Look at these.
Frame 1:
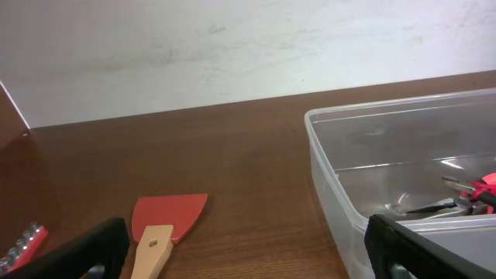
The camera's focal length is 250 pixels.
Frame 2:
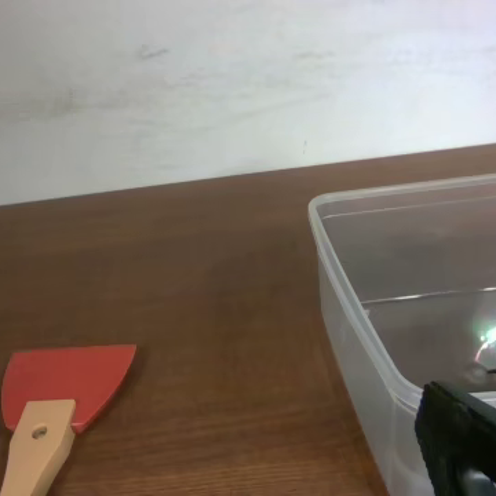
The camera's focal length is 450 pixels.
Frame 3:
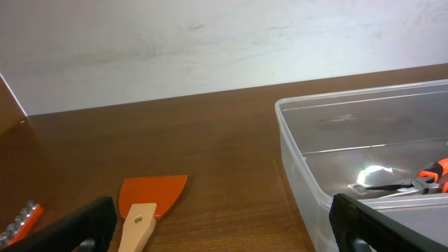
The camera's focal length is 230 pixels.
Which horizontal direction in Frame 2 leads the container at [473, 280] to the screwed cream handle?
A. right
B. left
B. left

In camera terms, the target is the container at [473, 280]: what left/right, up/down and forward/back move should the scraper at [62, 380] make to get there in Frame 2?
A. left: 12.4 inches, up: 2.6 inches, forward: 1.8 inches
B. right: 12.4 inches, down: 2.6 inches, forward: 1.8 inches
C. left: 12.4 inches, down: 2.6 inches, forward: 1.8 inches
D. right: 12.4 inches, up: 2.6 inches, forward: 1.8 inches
D. right: 12.4 inches, up: 2.6 inches, forward: 1.8 inches

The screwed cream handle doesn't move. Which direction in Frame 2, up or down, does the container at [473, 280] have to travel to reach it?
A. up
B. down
B. down

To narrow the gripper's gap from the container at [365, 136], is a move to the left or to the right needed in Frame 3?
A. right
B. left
A. right

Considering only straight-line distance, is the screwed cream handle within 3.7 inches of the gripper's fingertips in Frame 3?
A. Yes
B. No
B. No

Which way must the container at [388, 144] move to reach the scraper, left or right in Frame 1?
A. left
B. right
A. left

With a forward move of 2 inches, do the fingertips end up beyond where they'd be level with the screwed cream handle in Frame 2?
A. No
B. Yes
A. No

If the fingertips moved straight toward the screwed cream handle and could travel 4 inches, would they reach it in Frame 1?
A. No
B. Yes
A. No

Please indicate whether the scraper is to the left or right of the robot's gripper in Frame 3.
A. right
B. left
B. left

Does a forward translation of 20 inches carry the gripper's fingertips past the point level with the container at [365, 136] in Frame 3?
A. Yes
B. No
A. Yes

